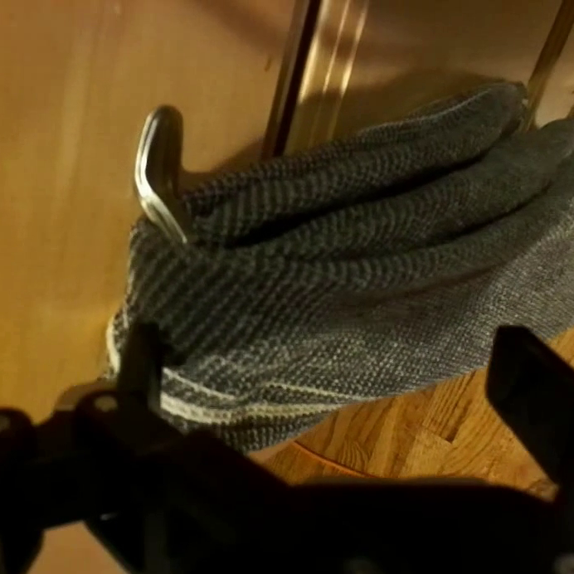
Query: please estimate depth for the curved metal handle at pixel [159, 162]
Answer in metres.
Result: 0.177 m
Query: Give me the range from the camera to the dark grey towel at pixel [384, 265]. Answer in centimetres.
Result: 20.2 cm
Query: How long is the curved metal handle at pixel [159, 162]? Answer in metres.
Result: 0.035 m
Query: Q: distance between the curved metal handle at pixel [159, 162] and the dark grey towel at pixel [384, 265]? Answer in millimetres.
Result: 82 mm
